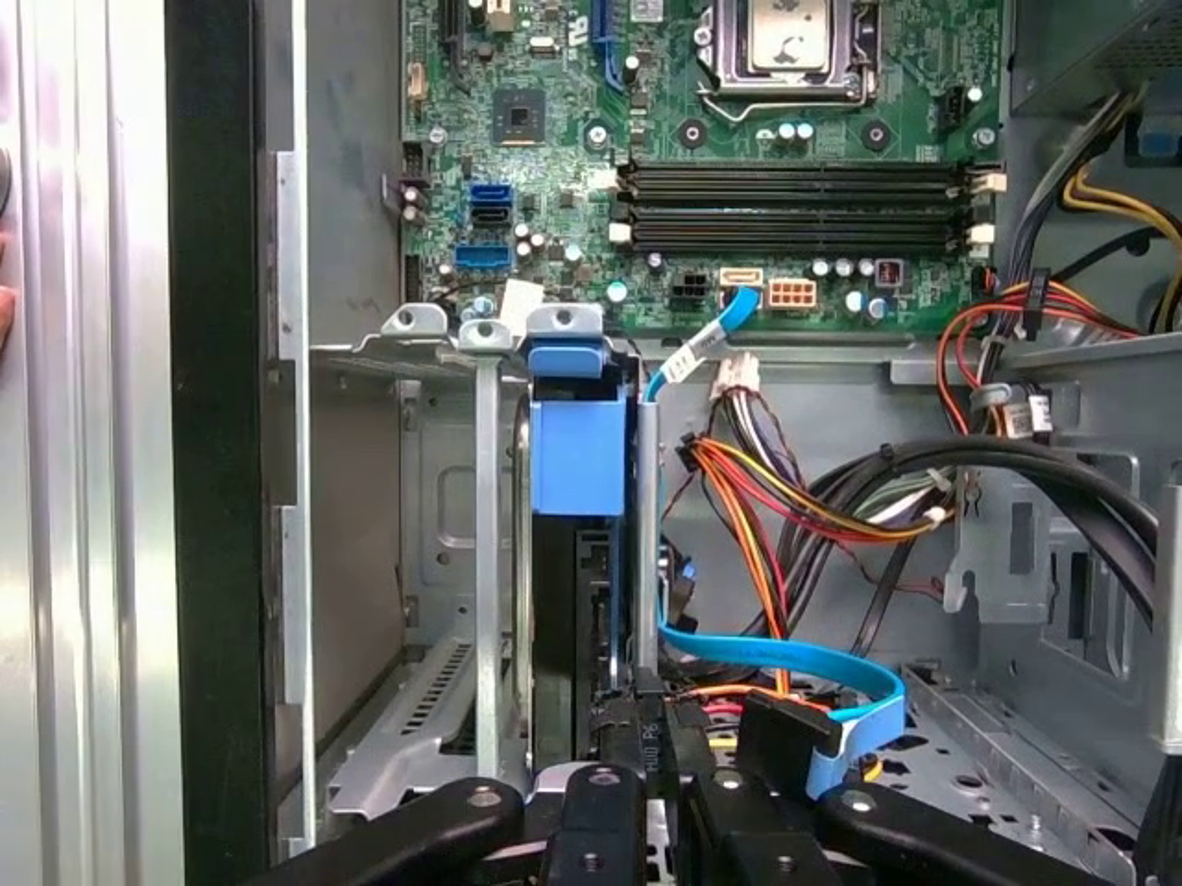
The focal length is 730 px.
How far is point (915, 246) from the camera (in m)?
0.30
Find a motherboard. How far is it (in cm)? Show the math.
Location: (641, 157)
Edge pixels: (403, 167), (996, 167)
Span in pixels = 996 - 403 = 593 px
True span: about 24.1 cm
Distance = focal length * true span / span in pixels = 730 * 24.1 / 593 = 29.7 cm
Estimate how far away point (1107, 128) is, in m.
0.28
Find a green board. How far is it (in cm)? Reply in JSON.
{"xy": [942, 45], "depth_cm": 30.0}
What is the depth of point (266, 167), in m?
0.16
